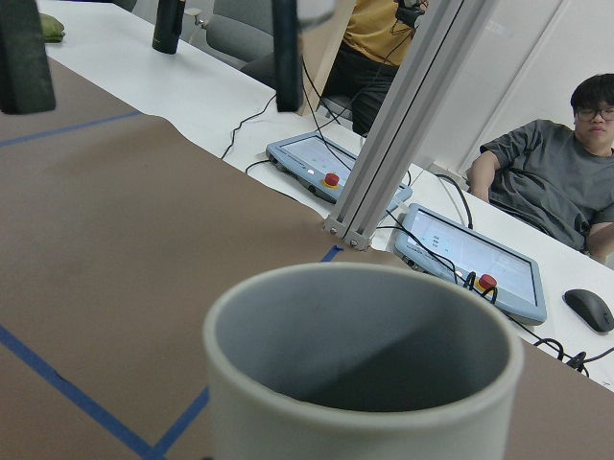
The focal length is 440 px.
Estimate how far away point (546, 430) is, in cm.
47.0
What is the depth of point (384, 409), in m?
0.14
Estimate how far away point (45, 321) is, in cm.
37.3
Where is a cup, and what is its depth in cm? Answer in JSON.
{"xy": [340, 359], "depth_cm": 13.9}
